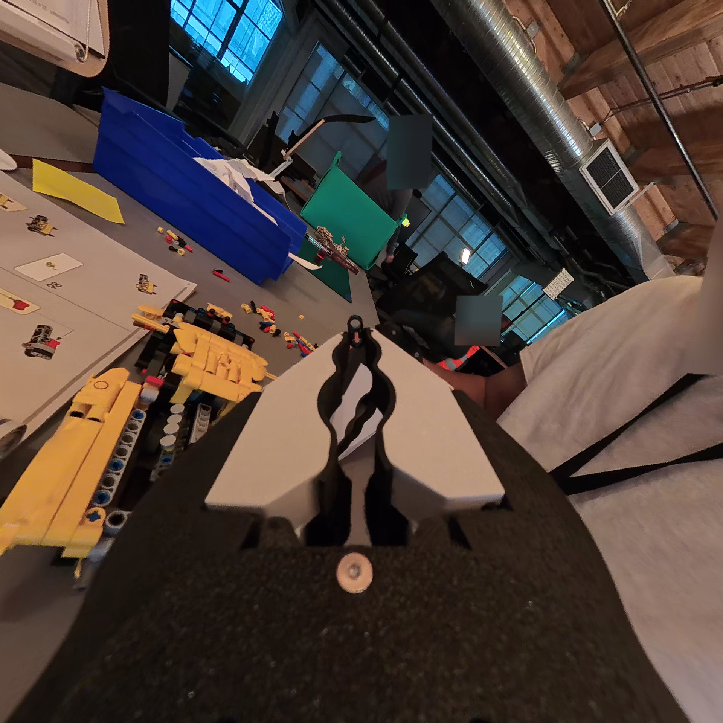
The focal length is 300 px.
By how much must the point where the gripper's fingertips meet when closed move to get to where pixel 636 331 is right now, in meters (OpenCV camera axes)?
(0.300, -0.018, 0.178)

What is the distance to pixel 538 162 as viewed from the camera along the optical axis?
4.55 meters

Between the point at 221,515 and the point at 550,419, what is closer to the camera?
the point at 221,515

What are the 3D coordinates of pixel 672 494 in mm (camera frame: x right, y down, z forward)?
(251, 108, 245)

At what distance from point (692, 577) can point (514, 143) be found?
19.374 ft

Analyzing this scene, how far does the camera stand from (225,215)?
453mm

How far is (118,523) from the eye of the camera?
0.433 ft

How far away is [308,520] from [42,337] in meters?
0.24

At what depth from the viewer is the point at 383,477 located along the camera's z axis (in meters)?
0.07

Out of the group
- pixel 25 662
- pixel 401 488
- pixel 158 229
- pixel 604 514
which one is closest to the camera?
pixel 401 488

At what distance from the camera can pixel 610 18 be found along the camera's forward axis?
2.08 m

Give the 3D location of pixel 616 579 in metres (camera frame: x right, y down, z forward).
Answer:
(0.204, 0.175, 0.243)

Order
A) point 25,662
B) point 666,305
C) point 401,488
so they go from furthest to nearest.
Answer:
point 666,305 → point 25,662 → point 401,488

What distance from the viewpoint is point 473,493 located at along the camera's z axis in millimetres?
66

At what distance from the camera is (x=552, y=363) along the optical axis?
399mm

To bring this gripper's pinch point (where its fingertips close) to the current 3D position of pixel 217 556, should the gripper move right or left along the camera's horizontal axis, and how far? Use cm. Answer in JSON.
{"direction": "left", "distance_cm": 2.6}

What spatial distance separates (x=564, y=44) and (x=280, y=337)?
477.0 centimetres

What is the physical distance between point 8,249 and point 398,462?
34.9cm

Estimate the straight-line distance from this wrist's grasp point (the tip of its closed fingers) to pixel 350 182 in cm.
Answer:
140.1

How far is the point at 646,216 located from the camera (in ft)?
12.76

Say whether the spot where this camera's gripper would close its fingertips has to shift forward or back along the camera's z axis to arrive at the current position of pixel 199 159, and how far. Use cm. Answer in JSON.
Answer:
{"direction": "forward", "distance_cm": 31.9}

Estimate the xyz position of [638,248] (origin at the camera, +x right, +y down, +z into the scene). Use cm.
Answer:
(329.6, -134.0, 360.5)

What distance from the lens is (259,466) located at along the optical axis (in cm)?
7.2

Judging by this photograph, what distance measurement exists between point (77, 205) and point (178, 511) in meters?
0.45

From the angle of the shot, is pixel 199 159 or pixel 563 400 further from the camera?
pixel 199 159

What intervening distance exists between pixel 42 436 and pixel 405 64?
245.65 inches

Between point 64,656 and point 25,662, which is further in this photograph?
point 25,662
